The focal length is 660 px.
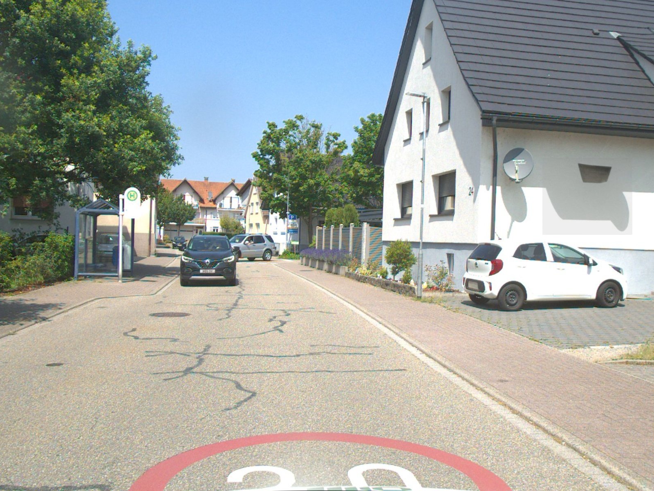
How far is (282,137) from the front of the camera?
51342mm

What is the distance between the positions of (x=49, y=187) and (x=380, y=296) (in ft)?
39.6

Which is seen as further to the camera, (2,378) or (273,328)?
(273,328)

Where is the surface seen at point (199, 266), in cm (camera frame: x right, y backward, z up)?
(-414, -2146, -66)

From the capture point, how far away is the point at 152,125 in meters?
26.4

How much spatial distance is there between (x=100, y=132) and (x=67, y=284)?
5.85 meters

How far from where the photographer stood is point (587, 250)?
14.7 m

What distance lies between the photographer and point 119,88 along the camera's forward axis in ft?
84.9

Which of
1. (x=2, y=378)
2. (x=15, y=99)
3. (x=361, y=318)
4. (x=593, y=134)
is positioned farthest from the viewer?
(x=15, y=99)

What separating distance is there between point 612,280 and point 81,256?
17.9m

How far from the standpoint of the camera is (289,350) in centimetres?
921

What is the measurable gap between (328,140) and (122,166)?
29182 mm

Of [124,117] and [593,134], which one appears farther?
[124,117]

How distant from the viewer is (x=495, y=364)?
816cm

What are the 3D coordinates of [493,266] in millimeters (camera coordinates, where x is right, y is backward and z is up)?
(3602, -14258, -427)

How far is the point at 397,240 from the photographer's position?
2136cm

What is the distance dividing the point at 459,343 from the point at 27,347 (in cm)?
614

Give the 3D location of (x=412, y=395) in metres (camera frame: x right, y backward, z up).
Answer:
(0.86, -6.66, -1.44)

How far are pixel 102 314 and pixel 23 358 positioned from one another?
4.58 metres

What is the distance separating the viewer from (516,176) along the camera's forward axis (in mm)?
17501

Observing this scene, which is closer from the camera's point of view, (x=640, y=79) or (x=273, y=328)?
(x=273, y=328)

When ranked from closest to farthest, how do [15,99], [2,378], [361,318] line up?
[2,378] → [361,318] → [15,99]

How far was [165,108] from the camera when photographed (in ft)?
95.3
